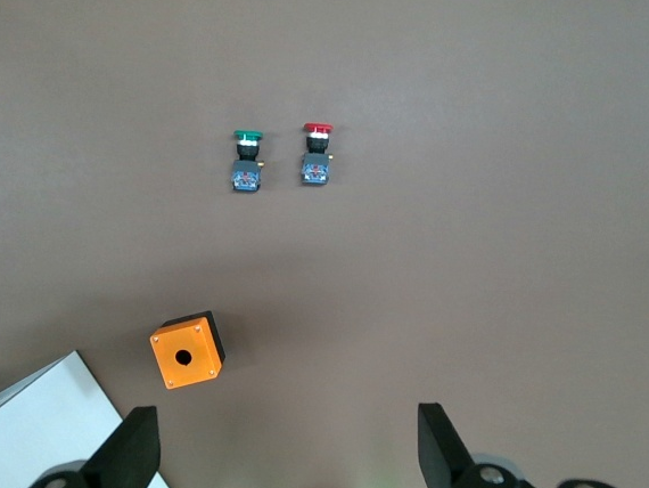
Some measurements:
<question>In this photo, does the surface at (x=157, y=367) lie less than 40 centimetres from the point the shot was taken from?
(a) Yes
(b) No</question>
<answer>b</answer>
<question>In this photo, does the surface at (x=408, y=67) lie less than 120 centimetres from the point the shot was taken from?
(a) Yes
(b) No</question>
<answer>a</answer>
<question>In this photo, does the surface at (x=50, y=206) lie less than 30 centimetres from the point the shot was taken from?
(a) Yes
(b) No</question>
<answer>b</answer>
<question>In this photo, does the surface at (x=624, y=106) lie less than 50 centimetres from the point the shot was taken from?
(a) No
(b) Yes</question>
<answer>a</answer>
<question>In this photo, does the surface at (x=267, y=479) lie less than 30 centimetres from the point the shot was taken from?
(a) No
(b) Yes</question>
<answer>a</answer>
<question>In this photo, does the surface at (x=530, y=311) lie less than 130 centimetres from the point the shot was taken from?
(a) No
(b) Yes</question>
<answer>b</answer>
